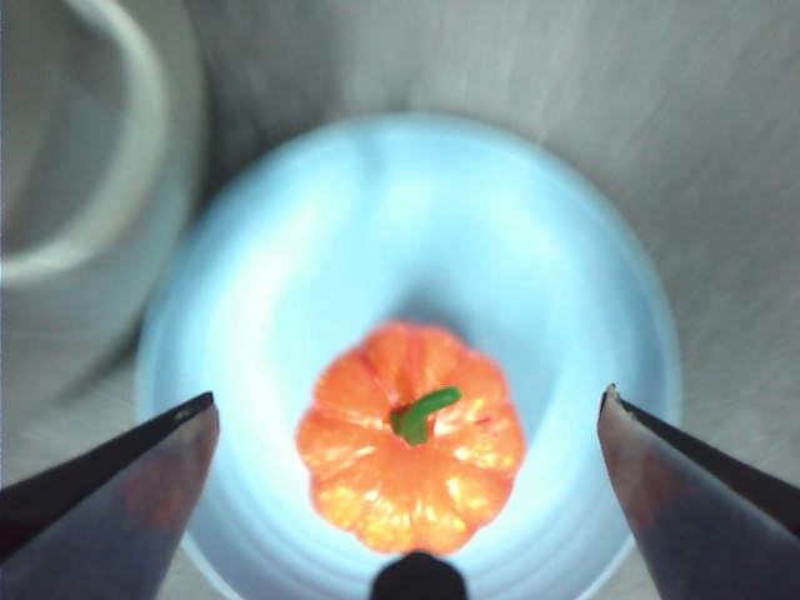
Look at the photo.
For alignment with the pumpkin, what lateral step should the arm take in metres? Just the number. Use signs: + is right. 0.001
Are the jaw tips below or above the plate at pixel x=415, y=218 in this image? below
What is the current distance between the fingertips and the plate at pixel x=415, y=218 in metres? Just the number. 0.122
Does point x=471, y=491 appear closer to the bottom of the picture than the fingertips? yes
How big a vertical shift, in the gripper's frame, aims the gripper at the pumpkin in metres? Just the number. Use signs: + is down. 0.034
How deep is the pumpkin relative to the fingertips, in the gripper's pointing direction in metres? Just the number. 0.035
